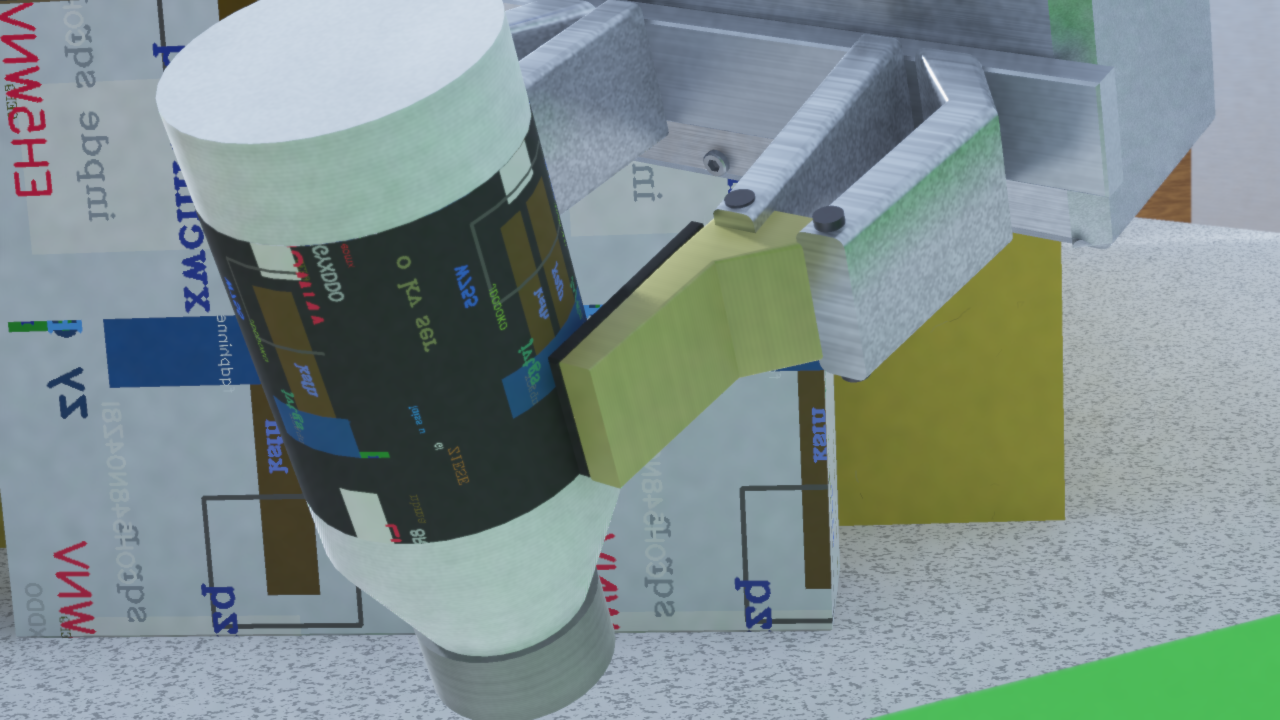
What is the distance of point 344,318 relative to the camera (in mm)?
272

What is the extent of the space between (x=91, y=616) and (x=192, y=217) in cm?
11.4

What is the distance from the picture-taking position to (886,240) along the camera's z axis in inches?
11.84

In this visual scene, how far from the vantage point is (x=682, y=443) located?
21.42 inches

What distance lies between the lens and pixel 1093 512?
2.140 ft

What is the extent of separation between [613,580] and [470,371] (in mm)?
280

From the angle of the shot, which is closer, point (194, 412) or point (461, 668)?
point (461, 668)

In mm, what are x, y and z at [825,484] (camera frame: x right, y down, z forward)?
(47, 32, 541)

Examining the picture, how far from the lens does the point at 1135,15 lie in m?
0.336

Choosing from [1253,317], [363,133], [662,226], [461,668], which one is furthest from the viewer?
[1253,317]

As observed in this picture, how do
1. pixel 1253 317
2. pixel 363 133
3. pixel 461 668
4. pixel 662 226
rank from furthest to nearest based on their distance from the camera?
pixel 1253 317 → pixel 662 226 → pixel 461 668 → pixel 363 133

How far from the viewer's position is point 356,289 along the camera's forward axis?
10.60 inches

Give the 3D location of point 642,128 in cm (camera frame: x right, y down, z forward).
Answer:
(0.0, -4.1, 37.2)

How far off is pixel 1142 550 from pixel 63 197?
31.5 centimetres

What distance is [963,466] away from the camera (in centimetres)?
64.5

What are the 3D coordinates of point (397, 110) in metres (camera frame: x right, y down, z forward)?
(-0.029, -0.030, 0.258)

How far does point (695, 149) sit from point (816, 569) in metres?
0.188

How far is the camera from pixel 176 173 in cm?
54.8

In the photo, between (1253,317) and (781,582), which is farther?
(1253,317)

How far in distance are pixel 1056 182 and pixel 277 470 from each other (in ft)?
0.931

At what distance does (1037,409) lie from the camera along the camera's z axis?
63.9 cm

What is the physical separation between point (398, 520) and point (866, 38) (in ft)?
0.361

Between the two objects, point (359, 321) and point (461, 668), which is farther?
point (461, 668)
